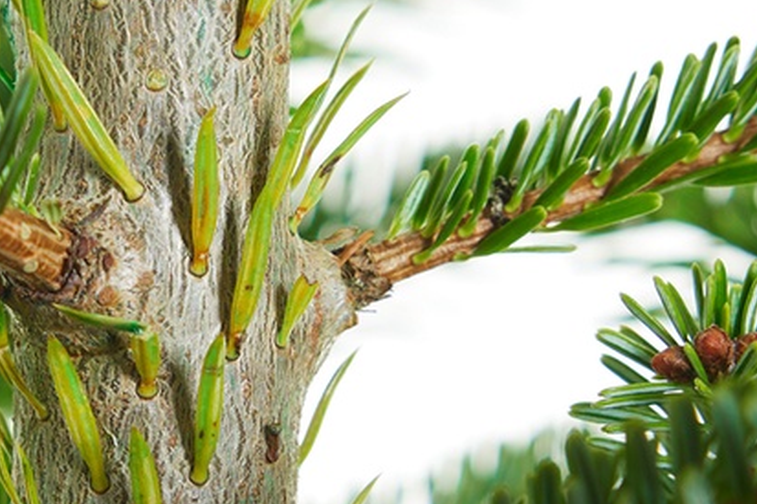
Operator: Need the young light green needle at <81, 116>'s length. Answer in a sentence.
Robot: A ruler laid along the young light green needle at <81, 116> would read about 0.021 metres.
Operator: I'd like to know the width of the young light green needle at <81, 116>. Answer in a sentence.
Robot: The physical width of the young light green needle at <81, 116> comes out to 0.003 metres.
